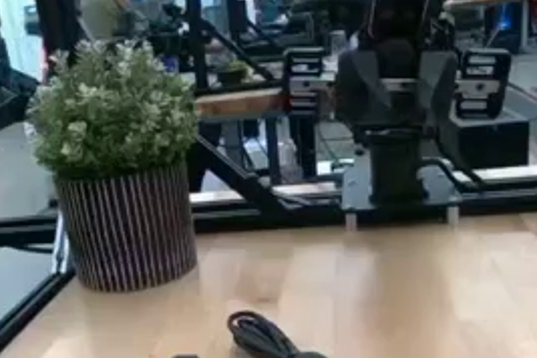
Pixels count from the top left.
Any idea how wide the striped pot at pixel (x=127, y=214) is in cm? 11.7 cm
how wide would u say the plant at pixel (x=113, y=113) is
(Unit: cm) 14.4 cm
Need depth of the striped pot at pixel (x=127, y=214) from the camera. (Unit: cm) 59.2 cm
So how far away from us is the plant at pixel (x=113, y=113) in this picture in cm? 56.3 cm
